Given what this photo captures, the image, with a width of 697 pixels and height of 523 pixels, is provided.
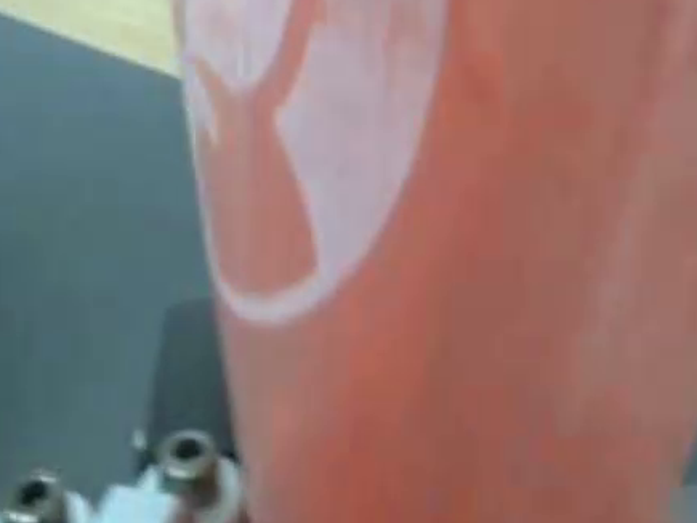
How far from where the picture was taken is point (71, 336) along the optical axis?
214 millimetres

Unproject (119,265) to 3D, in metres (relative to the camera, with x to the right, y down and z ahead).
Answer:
(-0.072, 0.001, 0.236)

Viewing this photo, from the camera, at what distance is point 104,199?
26.1 centimetres

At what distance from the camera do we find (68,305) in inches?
8.78

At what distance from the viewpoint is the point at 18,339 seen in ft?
0.698

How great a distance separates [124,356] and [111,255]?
0.039 metres

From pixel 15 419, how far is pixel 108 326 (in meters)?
0.034

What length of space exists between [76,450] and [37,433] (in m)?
0.012

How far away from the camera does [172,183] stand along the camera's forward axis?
268 millimetres

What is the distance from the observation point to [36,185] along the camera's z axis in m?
0.267

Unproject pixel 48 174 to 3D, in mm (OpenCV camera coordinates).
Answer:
(-108, -24, 272)

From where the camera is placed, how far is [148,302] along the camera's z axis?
0.738ft

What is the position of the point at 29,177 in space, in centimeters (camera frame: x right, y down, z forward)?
(-11.5, -2.3, 27.0)

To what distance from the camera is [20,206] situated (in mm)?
257

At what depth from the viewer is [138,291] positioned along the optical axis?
0.749 ft
